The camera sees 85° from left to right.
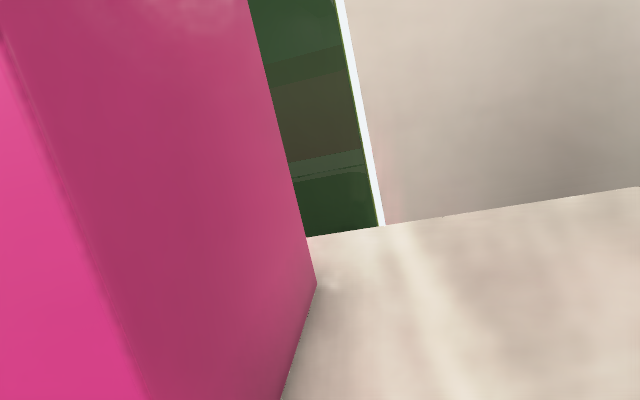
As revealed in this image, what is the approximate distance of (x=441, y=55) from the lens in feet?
1.636

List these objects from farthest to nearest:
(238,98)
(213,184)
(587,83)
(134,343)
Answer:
(587,83)
(238,98)
(213,184)
(134,343)

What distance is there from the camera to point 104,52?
3.35 inches

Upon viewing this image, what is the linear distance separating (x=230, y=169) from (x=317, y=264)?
0.508ft

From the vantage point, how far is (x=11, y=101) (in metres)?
0.064

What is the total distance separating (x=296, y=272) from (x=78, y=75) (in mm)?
149

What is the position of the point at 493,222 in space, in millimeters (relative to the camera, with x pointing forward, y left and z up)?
(281, -139, -18)

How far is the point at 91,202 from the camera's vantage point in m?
0.074

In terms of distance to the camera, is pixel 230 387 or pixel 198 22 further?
pixel 198 22

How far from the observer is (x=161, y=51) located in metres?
0.108

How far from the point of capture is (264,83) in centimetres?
20.5

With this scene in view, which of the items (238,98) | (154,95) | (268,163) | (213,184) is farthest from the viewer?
(268,163)

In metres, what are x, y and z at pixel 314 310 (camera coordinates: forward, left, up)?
(0.214, 0.003, -0.068)

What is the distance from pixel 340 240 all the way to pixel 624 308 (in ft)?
0.653

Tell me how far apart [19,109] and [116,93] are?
25mm

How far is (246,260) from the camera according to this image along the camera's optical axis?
141 millimetres

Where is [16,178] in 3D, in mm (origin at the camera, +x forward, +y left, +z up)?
(68, 59, 4)

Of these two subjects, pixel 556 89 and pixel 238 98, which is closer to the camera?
pixel 238 98

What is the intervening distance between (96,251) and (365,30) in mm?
514

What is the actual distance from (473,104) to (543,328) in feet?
1.384

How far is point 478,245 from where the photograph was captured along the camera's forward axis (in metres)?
0.248

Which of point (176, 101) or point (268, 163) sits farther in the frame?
point (268, 163)

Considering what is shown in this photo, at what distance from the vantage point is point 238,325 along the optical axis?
12.6 centimetres
